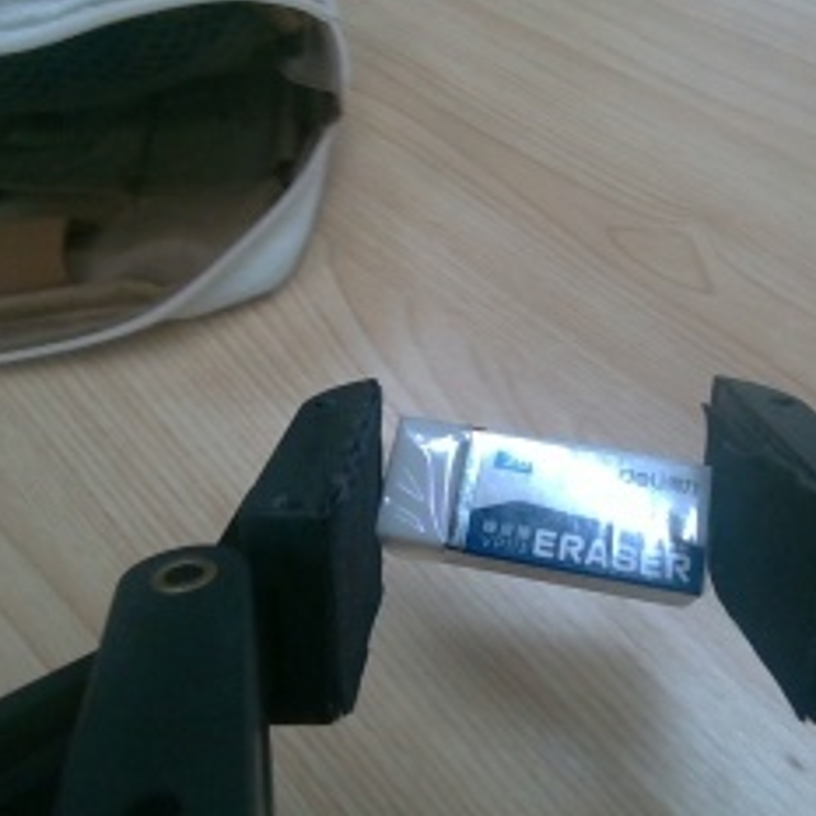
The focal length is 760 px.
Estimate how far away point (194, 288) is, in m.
0.179
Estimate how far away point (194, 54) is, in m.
0.171
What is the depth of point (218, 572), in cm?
6.6
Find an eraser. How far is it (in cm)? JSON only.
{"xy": [579, 516], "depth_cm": 8.3}
